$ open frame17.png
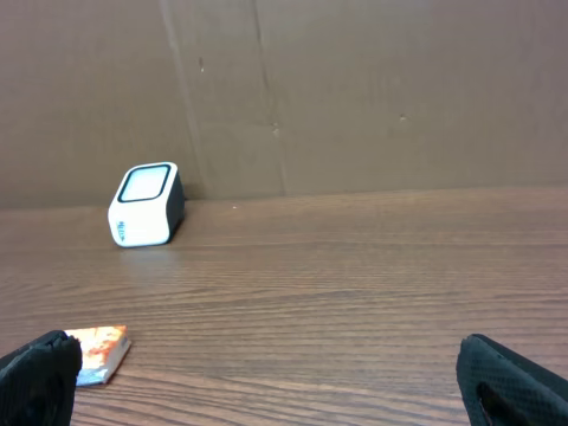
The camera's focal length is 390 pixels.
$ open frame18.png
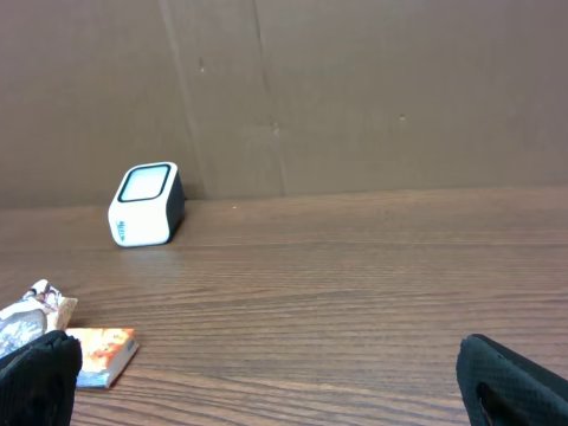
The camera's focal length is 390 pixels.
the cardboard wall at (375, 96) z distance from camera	56 centimeters
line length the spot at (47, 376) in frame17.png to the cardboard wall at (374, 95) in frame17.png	55 centimeters
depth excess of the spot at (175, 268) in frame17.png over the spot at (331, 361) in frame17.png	17 centimeters
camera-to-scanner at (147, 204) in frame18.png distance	55 centimeters
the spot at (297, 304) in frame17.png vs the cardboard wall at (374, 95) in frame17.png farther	the cardboard wall at (374, 95) in frame17.png
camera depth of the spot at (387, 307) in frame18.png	38 centimeters
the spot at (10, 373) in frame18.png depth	7 centimeters
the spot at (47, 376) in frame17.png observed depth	8 centimeters
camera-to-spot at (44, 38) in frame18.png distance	63 centimeters
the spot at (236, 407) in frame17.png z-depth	30 centimeters
